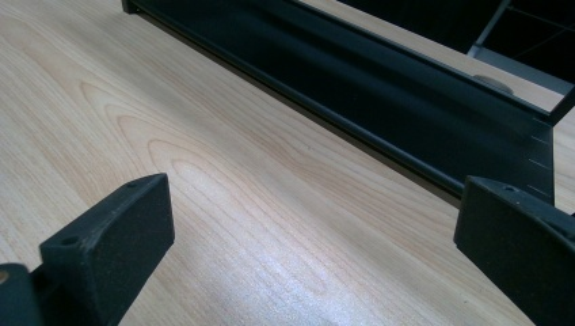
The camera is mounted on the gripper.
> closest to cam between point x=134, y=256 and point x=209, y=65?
Point x=134, y=256
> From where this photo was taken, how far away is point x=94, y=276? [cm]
6.1 centimeters
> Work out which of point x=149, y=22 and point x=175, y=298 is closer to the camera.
Point x=175, y=298
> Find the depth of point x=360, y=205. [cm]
22.9 centimeters
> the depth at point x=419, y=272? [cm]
19.5 centimeters
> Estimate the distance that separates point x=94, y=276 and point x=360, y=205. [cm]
19.4 centimeters
